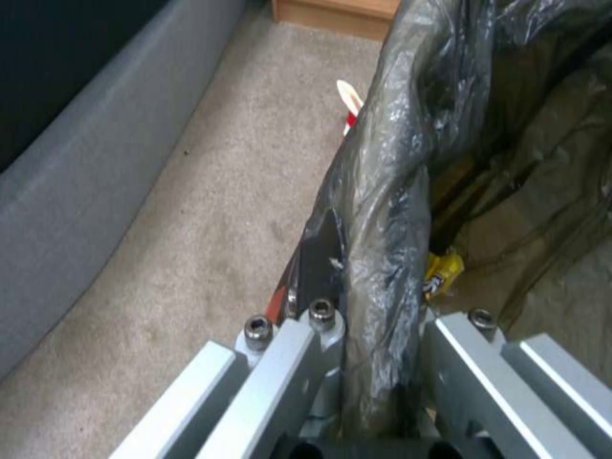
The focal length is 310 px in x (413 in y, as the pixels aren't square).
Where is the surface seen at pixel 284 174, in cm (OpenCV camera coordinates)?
(-4.6, -9.4, 64.7)

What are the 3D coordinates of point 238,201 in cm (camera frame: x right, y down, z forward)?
(-13.5, -4.9, 62.0)

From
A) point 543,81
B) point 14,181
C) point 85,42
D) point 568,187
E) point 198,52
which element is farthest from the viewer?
point 198,52

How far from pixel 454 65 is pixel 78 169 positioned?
1.683 feet

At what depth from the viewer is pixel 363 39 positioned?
0.84 m

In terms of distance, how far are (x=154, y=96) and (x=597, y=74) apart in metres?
0.61

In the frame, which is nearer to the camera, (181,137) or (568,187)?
(568,187)

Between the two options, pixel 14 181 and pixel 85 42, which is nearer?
pixel 14 181

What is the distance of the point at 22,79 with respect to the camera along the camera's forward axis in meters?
0.37

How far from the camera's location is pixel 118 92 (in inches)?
19.13

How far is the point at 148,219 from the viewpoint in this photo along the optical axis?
60.5 centimetres

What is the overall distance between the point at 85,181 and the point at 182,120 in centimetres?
26.0

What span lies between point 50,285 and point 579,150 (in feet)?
2.11

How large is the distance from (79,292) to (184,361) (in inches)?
8.53

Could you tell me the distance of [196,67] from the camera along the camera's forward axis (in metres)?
0.70

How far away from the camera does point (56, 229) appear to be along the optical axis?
0.45 meters

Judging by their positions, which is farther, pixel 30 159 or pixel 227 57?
pixel 227 57

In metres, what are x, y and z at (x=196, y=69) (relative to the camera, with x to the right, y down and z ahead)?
(-0.249, -0.281, 0.700)

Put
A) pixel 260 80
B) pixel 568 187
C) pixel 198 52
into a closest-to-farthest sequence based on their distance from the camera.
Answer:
pixel 568 187 → pixel 198 52 → pixel 260 80

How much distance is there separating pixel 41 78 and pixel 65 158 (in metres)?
0.08

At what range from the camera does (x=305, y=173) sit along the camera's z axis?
0.65 meters

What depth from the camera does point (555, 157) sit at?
8.62 inches

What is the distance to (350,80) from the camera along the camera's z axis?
2.528ft
